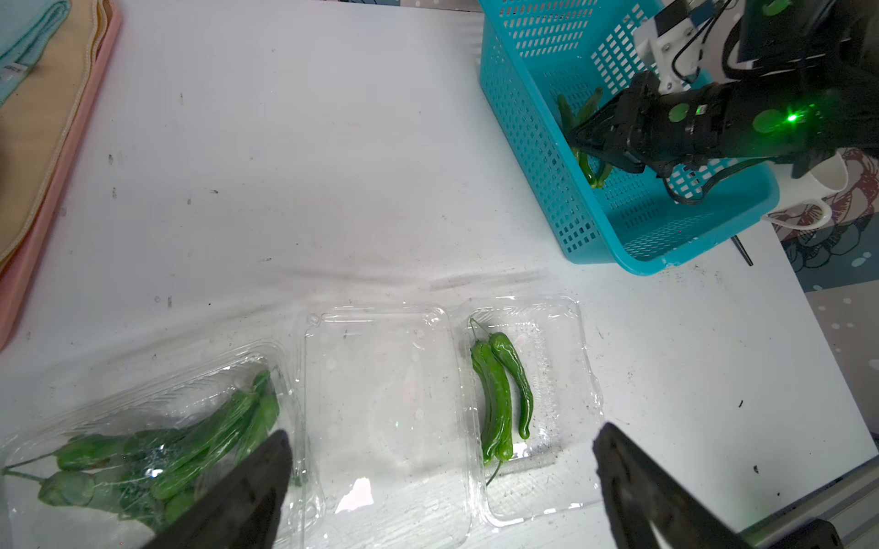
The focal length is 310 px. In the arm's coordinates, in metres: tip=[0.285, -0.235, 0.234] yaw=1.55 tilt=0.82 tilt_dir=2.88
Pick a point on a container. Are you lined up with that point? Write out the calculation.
Container: at (545, 483)
Where the gripper would land if it went straight down: (381, 399)
Offset right in the picture ≈ 0.168 m
Offset up in the picture ≈ -0.077 m
Picture right, in the arm's axes = (cos(yaw), sin(yaw)) = (cos(1.55), sin(1.55)) = (0.021, 1.000)
Picture up, in the arm's axes = (-sin(yaw), cos(yaw)) = (-1.000, 0.021)
Move = offset right × picture right + offset up × picture up = 0.168 × (0.021, 1.000) + (-0.077) × (-1.000, 0.021) = (0.081, 0.166) m
Target = tip + move = (0.285, -0.235) + (0.081, 0.166) = (0.366, -0.069) m
Distance to move = √(0.081² + 0.166²) = 0.185 m
Lined up (within 0.02 m)? 0.185 ≥ 0.02, so no
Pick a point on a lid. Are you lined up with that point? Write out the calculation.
Lid: at (380, 372)
Where the gripper would land if it went straight down: (381, 399)
Offset right in the picture ≈ -0.002 m
Offset up in the picture ≈ 0.024 m
Picture right, in the arm's axes = (cos(yaw), sin(yaw)) = (cos(1.55), sin(1.55)) = (0.021, 1.000)
Picture up, in the arm's axes = (-sin(yaw), cos(yaw)) = (-1.000, 0.021)
Move = offset right × picture right + offset up × picture up = -0.002 × (0.021, 1.000) + 0.024 × (-1.000, 0.021) = (-0.024, -0.001) m
Target = tip + move = (0.285, -0.235) + (-0.024, -0.001) = (0.261, -0.236) m
Distance to move = √((-0.024)² + (-0.001)²) = 0.024 m
Lined up (within 0.02 m)? 0.024 ≥ 0.02, so no
